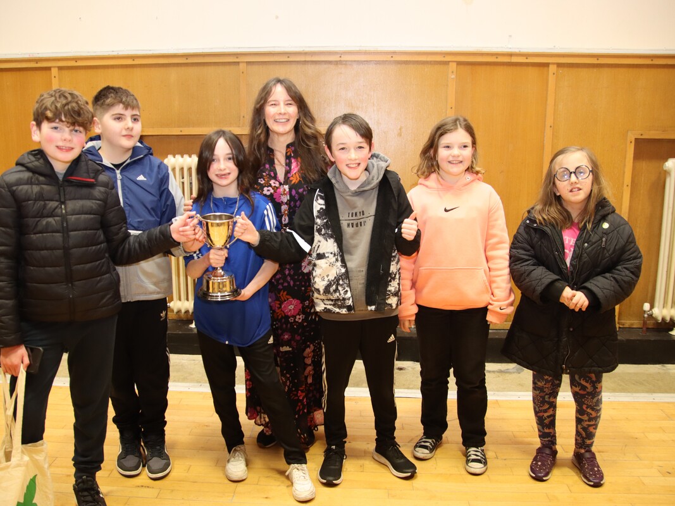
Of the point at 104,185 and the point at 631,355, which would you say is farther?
the point at 631,355

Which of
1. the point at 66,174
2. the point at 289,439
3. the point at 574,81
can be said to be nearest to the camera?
the point at 66,174

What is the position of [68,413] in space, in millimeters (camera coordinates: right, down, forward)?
(-1471, 878, 2798)

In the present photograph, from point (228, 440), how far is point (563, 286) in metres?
1.56

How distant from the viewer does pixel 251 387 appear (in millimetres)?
2406

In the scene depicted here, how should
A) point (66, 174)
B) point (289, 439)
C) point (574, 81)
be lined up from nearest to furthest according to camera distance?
point (66, 174) < point (289, 439) < point (574, 81)

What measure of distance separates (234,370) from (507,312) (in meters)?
1.19

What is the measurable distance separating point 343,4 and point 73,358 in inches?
115

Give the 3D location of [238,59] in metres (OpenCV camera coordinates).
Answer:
(-0.70, -1.37, 3.64)

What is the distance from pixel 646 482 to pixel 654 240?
212 centimetres

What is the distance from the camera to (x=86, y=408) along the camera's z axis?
1.93 m

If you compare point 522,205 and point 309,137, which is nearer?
point 309,137

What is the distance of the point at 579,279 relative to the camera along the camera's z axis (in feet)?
7.02

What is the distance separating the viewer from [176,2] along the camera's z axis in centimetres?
367

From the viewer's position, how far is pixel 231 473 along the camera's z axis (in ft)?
7.31

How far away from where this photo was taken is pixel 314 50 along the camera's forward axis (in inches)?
142

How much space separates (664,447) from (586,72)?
246 cm

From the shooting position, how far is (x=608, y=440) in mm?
2573

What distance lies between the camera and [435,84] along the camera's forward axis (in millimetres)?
3633

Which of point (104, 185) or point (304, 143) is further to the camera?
point (304, 143)

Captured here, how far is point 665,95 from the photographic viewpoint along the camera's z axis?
363 cm

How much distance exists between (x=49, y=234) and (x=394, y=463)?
166 centimetres

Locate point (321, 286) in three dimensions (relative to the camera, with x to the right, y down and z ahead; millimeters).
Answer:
(-66, 136, 2073)
